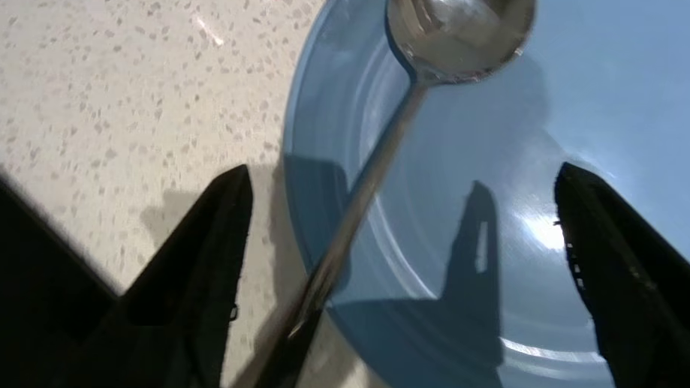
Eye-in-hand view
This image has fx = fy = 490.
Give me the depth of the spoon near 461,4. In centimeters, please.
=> 16.0 centimeters
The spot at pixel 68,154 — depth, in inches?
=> 7.2 inches
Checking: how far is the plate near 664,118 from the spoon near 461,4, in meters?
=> 0.079 meters
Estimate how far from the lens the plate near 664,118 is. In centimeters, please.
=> 16.3 centimeters
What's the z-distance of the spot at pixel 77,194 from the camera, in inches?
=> 7.2 inches
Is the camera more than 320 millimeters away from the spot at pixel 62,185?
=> no
